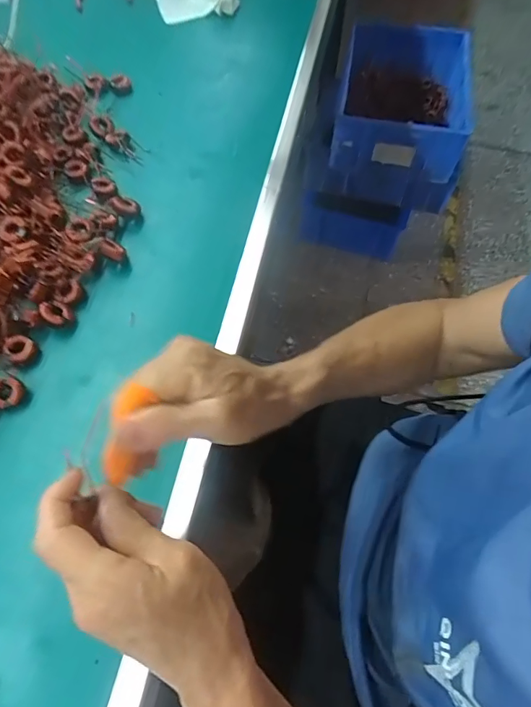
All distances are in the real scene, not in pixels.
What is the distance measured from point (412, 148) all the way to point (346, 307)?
44.5 cm

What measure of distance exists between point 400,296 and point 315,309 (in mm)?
261

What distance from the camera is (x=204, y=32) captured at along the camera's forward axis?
0.63m

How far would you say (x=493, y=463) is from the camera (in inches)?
10.97

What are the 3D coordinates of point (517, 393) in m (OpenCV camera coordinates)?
(0.158, 0.025, 0.284)

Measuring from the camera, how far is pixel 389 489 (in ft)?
1.51

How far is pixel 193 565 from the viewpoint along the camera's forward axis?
24.3 centimetres

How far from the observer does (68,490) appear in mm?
246

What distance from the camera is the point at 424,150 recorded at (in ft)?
3.41

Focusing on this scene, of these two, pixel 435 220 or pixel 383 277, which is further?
pixel 435 220

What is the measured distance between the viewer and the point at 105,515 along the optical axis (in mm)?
250

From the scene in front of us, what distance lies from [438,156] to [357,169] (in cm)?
18.8

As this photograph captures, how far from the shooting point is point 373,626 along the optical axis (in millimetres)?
402

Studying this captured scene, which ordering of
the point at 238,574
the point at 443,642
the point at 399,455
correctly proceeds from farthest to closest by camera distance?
the point at 238,574
the point at 399,455
the point at 443,642

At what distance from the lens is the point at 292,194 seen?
1.22 meters

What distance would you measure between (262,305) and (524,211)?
93.4 cm

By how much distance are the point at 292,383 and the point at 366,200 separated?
1.04m

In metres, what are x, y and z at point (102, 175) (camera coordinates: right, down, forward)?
(-0.178, -0.194, 0.499)

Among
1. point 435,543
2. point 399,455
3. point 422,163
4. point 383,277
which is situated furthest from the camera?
point 383,277

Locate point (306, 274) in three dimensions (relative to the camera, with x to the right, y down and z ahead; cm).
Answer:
(11.9, -22.8, 131.5)

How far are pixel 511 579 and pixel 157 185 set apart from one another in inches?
18.38

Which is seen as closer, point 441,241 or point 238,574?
point 238,574
